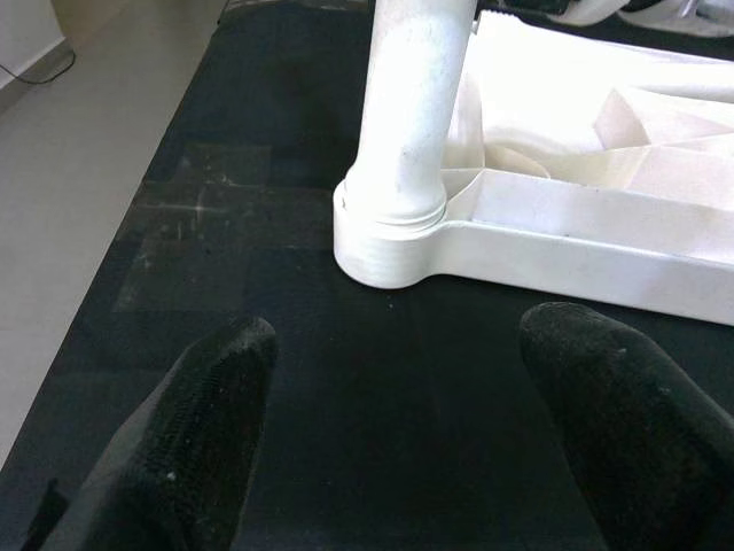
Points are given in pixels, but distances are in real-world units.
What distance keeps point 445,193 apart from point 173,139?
8.31 inches

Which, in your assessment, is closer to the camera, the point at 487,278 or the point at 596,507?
the point at 596,507

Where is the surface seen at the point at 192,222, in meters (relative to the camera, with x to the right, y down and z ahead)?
(-0.105, -0.032, 0.279)

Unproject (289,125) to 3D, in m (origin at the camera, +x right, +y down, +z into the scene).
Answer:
(-0.063, -0.119, 0.369)

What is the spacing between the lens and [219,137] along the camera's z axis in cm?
34.7

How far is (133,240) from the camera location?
0.265 m

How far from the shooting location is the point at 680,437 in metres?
0.062

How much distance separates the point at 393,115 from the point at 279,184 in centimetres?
12.8

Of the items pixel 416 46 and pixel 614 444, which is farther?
pixel 416 46

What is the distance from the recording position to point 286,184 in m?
0.313

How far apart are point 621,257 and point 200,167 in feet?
0.876

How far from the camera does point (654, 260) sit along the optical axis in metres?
0.246

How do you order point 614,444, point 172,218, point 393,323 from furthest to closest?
point 172,218 > point 393,323 > point 614,444

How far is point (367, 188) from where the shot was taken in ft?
0.761

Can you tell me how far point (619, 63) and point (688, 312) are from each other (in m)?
0.278

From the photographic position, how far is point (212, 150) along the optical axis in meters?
0.334

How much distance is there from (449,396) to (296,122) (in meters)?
0.256

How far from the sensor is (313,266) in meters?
0.261

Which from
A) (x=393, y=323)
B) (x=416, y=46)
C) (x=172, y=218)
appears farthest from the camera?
(x=172, y=218)

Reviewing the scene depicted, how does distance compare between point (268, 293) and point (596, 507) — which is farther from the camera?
point (268, 293)

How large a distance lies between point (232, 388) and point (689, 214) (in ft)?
0.868

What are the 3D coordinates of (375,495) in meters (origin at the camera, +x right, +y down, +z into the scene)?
(0.002, 0.085, 0.182)

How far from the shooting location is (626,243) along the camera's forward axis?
0.259 meters
